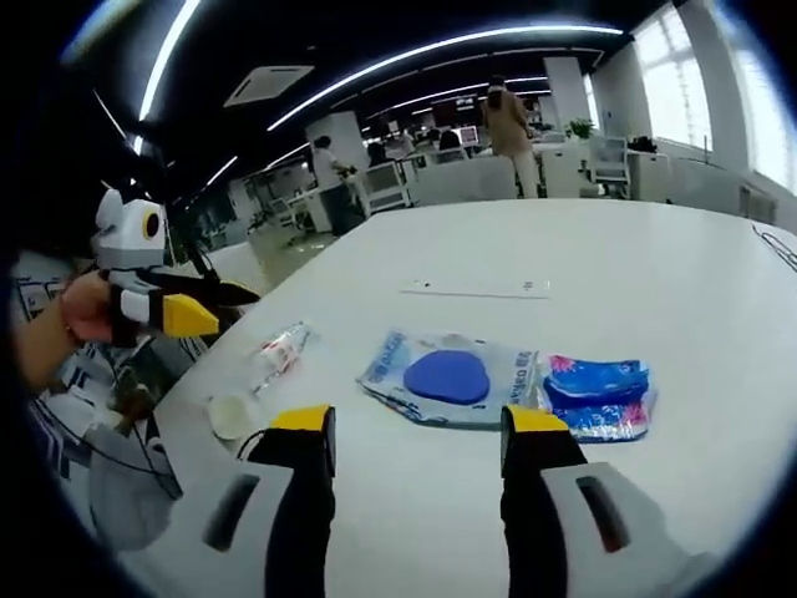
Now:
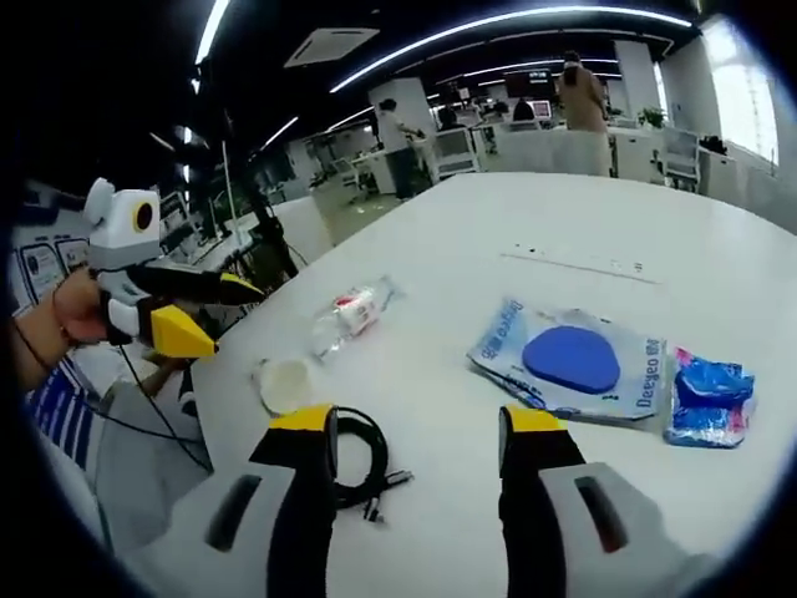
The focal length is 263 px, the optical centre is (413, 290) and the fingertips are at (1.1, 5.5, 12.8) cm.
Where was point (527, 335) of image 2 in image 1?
[409, 361]
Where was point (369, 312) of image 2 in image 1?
[288, 353]
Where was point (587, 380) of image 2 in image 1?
[457, 394]
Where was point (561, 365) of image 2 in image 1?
[435, 383]
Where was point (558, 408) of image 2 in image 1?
[429, 418]
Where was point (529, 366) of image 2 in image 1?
[409, 387]
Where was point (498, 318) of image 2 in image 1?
[383, 349]
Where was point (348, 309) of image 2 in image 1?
[271, 352]
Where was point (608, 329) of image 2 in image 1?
[482, 348]
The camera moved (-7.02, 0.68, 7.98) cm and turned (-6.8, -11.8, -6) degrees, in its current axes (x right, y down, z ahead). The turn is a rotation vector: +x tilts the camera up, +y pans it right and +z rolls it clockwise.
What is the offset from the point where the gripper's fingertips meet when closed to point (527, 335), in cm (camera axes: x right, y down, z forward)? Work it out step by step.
In image 1: (409, 361)
Lens distortion: too large to triangulate
Depth ≈ 27.6 cm
Right of the camera ≈ 13.0 cm
Down from the camera ≈ 5.1 cm
From the fingertips = (right, down, depth) - fingertips = (13.0, 5.1, 27.6) - (1.1, 5.5, 12.8) = (11.9, -0.4, 14.8) cm
If I closed now, would that point be between the fingertips? no
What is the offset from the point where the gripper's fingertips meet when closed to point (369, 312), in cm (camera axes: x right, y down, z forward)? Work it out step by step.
In image 1: (288, 353)
Lens distortion: too large to triangulate
Depth ≈ 36.8 cm
Right of the camera = (x - centre x) · depth / focal length = (369 - 413) · 36.8 / 263 = -6.2 cm
Down from the camera = (y - centre y) · depth / focal length = (312 - 290) · 36.8 / 263 = 3.1 cm
From the fingertips = (right, down, depth) - fingertips = (-6.2, 3.1, 36.8) - (1.1, 5.5, 12.8) = (-7.3, -2.4, 24.0) cm
If I closed now, would that point be between the fingertips? no
